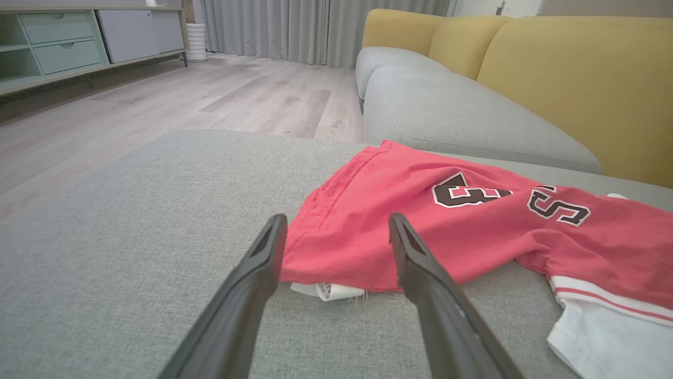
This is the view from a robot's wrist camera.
Estimate the distance from the camera to the small white label near (328, 291).
about 0.18 m
Please tell me whether the point at (197, 100) or the point at (322, 96) is farther from the camera.
the point at (322, 96)
Let me know the depth of the point at (507, 185).
about 0.31 m
the point at (609, 47) vs the point at (178, 69), which is further away
the point at (178, 69)
Judging from the image, how far is the point at (197, 100) from the small white label near (328, 291)?
about 1.91 m
